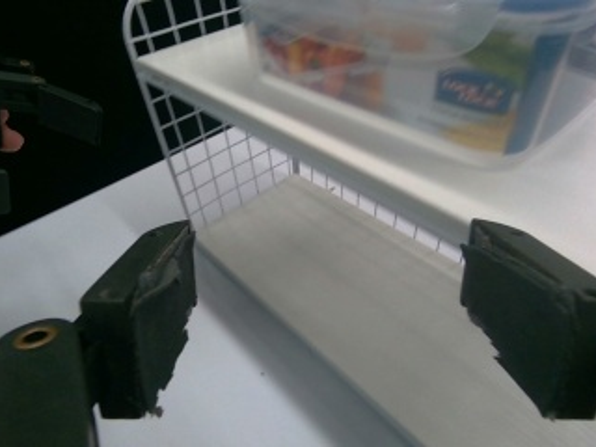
Looking through the camera, the surface at (466, 345) is about thirty-one centimetres away.
The real-world distance between the surface at (261, 67) and the surface at (317, 332) is approximately twenty-one centimetres.
Relative to the camera, the surface at (308, 406) sits at a depth of thirty centimetres.
The depth of the surface at (401, 393) is twenty-nine centimetres.
From where the picture was taken, the surface at (261, 67) is about twenty-five centimetres away.
Measured in 3D, the distance from the surface at (233, 90) to the surface at (263, 58) is three centimetres.
From the viewpoint of this photo, the surface at (317, 332) is thirty-three centimetres away.
From the lens, the surface at (263, 58) is about twenty-five centimetres away.
